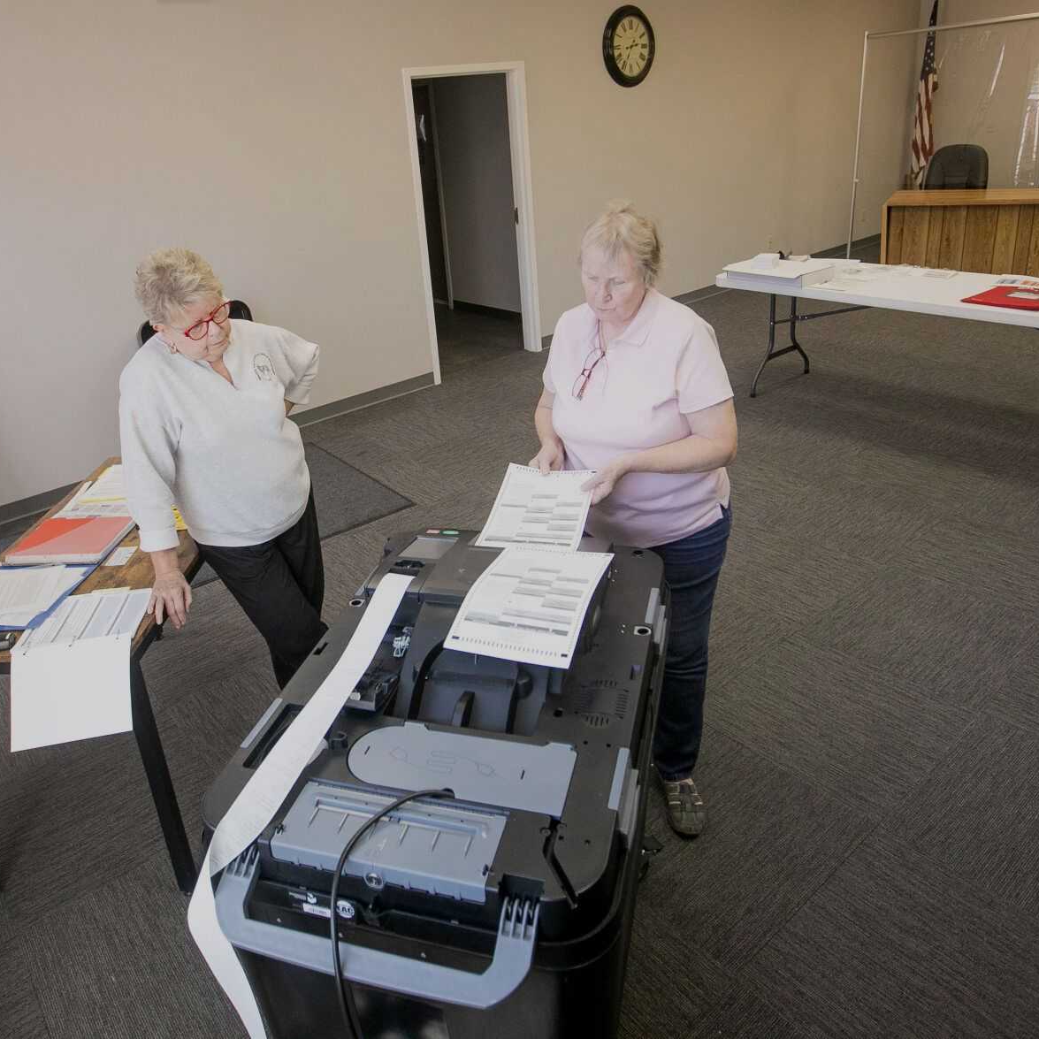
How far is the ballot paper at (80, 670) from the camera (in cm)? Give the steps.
Opposite edges: (80, 593), (80, 741)
Actual span ~ 26.6 cm
Apparent span = 741 - 593 = 148 px
Focal length ~ 860 px
Depth = focal length * actual span / apparent span = 860 * 26.6 / 148 = 154.6 cm
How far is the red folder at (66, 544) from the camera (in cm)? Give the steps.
Opposite edges: (1, 562), (132, 523)
Actual span ~ 31.7 cm
Apparent span = sqrt((132 - 1)**2 + (562 - 523)**2) = 137 px
Depth = focal length * actual span / apparent span = 860 * 31.7 / 137 = 199.0 cm
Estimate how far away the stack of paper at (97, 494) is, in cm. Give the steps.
Opposite edges: (55, 513), (130, 512)
Actual span ~ 19.0 cm
Apparent span = sqrt((130 - 55)**2 + (513 - 512)**2) = 75 px
Depth = focal length * actual span / apparent span = 860 * 19.0 / 75 = 217.9 cm
